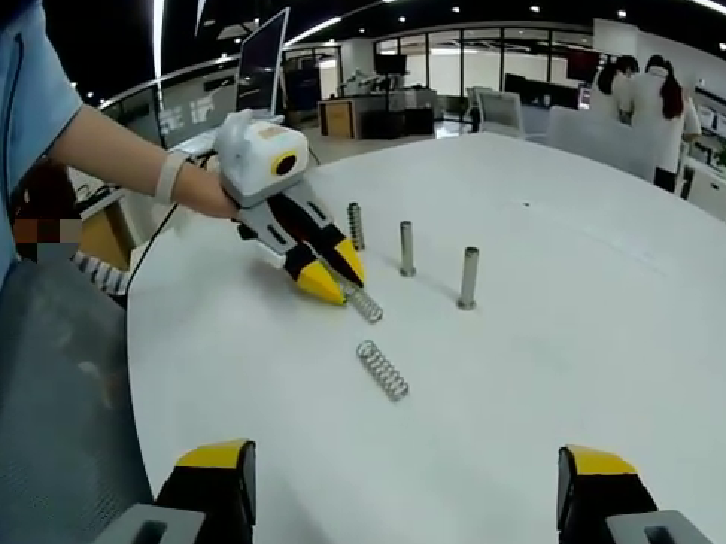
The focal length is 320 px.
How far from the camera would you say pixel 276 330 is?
0.283 meters

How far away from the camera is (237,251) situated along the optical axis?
432 mm

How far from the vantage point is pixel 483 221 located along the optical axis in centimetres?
42.1

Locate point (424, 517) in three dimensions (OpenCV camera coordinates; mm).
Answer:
(31, 135, 134)

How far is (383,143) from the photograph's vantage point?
4.467 meters

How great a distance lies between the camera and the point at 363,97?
462.1 cm

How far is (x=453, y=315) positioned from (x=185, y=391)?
0.250m

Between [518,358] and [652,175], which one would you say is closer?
[518,358]

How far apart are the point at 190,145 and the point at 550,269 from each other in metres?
0.764

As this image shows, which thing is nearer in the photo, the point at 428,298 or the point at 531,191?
the point at 428,298

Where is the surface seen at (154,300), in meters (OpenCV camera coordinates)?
(-0.285, 0.028, 0.362)

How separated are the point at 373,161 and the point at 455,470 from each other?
703 mm

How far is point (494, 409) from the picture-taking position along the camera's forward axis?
187 mm

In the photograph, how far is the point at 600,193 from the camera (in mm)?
524

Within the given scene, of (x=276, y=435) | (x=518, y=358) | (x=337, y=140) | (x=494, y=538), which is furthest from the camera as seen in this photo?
(x=337, y=140)

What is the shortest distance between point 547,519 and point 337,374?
0.180m

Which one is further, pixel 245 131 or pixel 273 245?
pixel 273 245

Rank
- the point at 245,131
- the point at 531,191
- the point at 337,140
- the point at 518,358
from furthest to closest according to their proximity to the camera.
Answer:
the point at 337,140, the point at 531,191, the point at 245,131, the point at 518,358

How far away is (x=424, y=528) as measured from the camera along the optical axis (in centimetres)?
12.9

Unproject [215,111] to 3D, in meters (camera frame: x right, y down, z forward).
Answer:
(-2.884, -3.157, 5.067)

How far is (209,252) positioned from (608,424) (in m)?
0.521

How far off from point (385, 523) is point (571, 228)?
445 millimetres

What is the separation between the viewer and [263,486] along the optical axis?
6.30 inches
